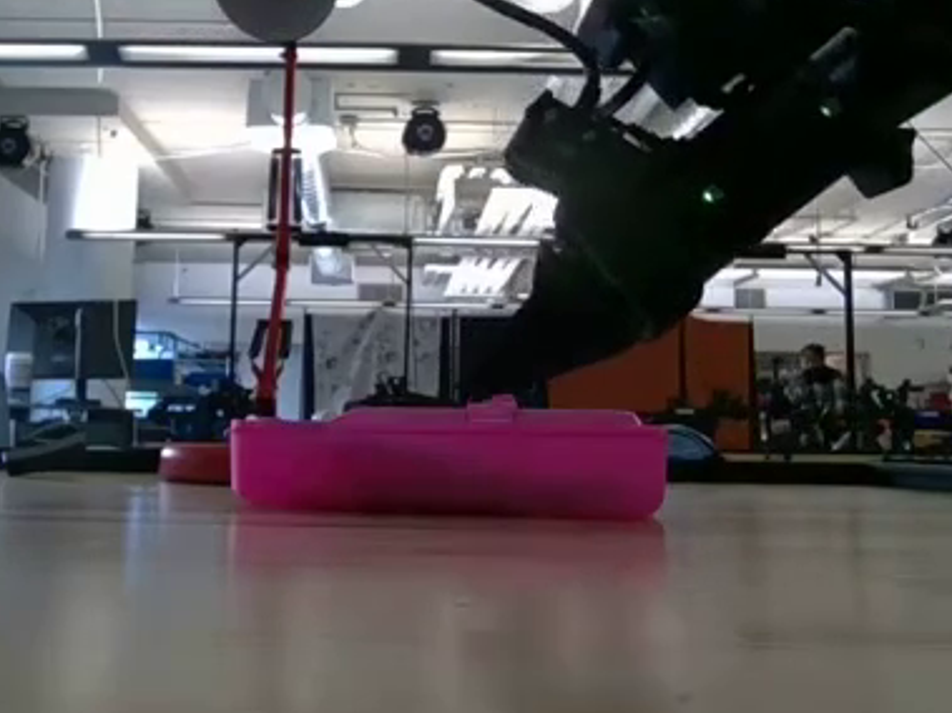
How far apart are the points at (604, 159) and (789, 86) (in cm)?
8.3
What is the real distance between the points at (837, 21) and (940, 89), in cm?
5.4
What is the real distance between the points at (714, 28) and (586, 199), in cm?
11.8
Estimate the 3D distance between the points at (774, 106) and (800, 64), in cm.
2.6
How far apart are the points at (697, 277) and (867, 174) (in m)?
0.143
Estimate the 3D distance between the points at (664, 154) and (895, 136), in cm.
9.5
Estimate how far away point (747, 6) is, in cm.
34.8
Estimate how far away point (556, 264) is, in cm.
34.3
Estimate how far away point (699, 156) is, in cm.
35.5
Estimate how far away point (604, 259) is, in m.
0.294
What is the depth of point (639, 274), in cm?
29.2
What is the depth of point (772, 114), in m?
0.347
